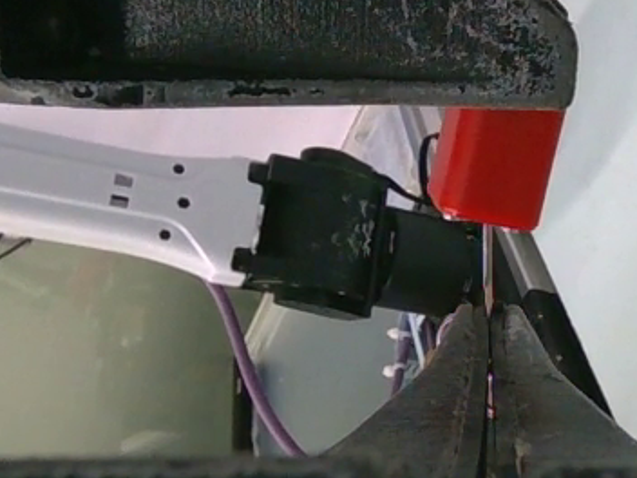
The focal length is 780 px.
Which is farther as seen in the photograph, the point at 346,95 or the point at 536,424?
the point at 346,95

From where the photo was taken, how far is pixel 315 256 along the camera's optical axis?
0.428 meters

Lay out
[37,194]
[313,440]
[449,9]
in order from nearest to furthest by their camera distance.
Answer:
1. [449,9]
2. [37,194]
3. [313,440]

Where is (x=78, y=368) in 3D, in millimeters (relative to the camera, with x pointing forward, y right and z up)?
(2155, -587, -327)

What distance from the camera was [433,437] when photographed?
83 mm

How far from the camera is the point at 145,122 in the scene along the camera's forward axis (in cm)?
77.9

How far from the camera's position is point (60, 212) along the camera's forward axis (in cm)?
41.3

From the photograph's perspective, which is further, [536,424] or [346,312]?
[346,312]

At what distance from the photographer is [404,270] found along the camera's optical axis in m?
0.458

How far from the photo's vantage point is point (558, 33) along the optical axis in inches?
4.23

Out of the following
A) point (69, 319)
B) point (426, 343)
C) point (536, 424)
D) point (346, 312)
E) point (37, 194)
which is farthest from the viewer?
point (69, 319)

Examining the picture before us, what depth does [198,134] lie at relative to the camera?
2.607 ft

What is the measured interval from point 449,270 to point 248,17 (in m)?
0.367

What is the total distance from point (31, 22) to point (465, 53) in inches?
2.24

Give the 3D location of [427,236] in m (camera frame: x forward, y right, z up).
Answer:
(0.463, 0.066, 0.002)

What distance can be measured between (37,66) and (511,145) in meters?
0.071

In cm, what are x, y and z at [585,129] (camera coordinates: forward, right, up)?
(41.5, 14.8, 6.1)

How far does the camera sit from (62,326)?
213.4 centimetres

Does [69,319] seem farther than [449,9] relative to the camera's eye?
Yes

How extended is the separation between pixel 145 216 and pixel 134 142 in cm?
38.9

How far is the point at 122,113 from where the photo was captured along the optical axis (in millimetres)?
767

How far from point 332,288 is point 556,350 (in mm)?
125
